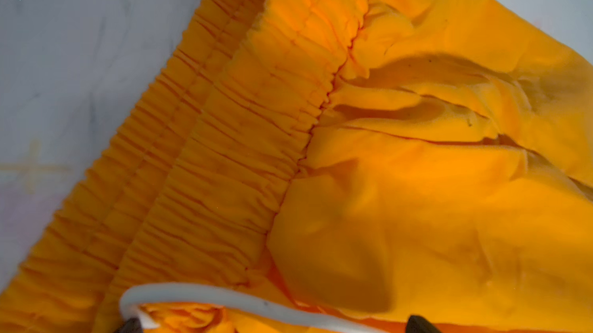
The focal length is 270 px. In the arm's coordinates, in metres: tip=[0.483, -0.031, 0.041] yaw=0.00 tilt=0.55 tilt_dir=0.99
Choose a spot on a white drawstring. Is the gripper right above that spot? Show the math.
White drawstring: at (173, 292)
Spot straight below the gripper: (250, 292)
Error right in the picture: about -0.033 m
Error up in the picture: about 0.011 m
Picture right, in the arm's axes = (cos(yaw), sin(yaw)) = (cos(0.00), sin(0.00)) = (1.000, 0.000)
Picture up, in the arm's axes = (-sin(yaw), cos(yaw)) = (0.000, 1.000)
Move = error right * picture right + error up * picture up = -0.033 * (1.000, 0.000) + 0.011 * (0.000, 1.000) = (-0.033, 0.011) m
New position = tip + move = (0.483, -0.031) + (-0.033, 0.011) = (0.450, -0.020) m
Distance to move = sqrt((-0.033)^2 + 0.011^2) = 0.035 m
Lined up (within 0.02 m)? 0.035 >= 0.02, so no
